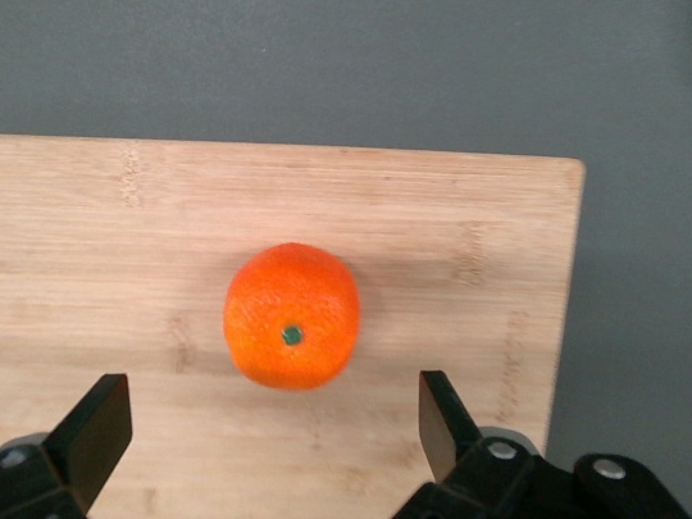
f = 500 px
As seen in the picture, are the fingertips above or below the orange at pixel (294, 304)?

Below.

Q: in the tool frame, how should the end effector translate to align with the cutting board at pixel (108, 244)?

99 mm to the left / 38 mm up.

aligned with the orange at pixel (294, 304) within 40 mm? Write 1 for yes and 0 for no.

1

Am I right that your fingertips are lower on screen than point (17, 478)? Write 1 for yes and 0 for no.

0.

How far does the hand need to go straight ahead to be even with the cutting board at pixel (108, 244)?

110 mm.

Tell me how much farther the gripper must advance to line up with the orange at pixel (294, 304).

55 mm.

